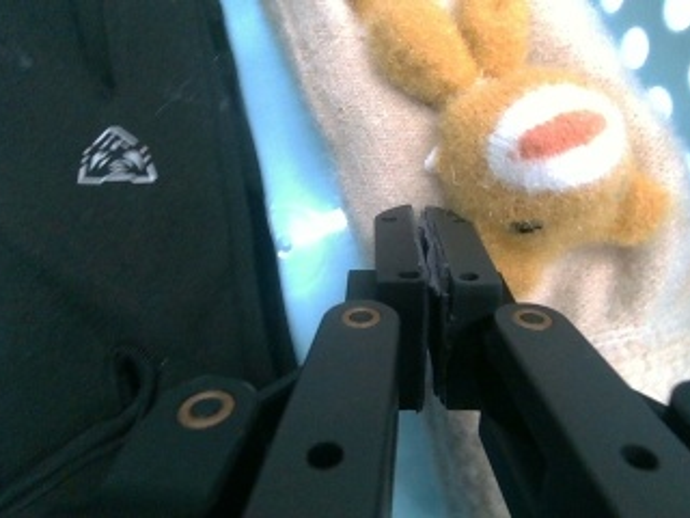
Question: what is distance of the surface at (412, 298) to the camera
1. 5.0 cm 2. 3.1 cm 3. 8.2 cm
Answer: 3. 8.2 cm

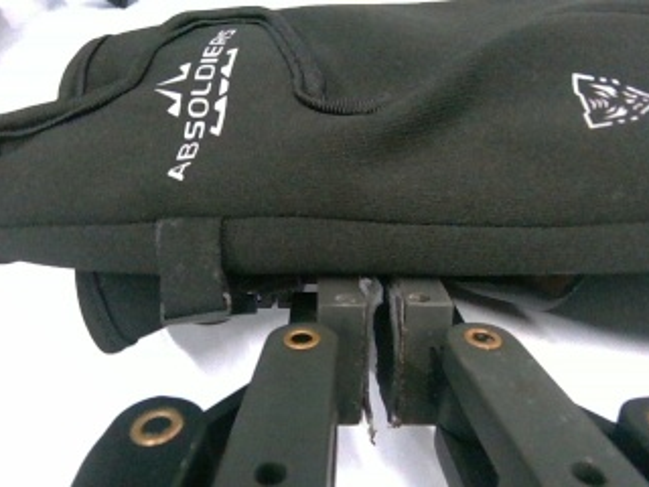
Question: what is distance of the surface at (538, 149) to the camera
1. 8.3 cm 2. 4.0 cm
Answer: 1. 8.3 cm

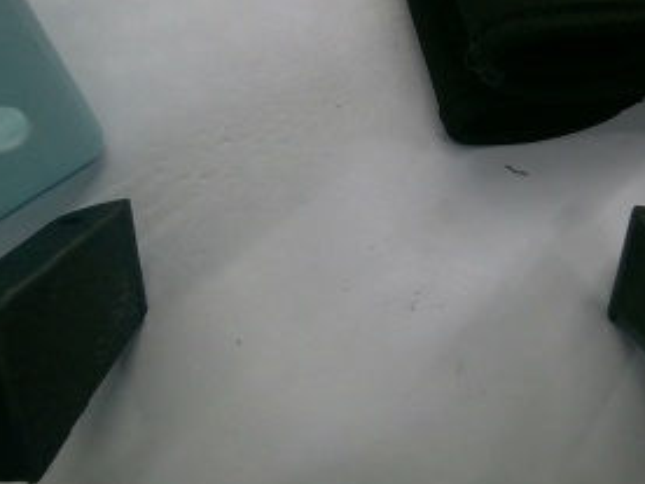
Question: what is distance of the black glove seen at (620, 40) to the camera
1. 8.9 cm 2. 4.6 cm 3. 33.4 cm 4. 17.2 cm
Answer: 1. 8.9 cm

